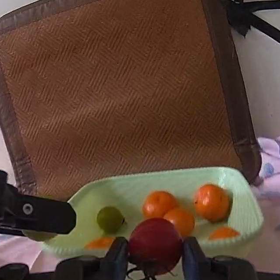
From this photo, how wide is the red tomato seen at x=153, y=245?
1.0 inches

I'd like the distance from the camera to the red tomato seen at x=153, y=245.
It's roughly 5.3 inches from the lens.

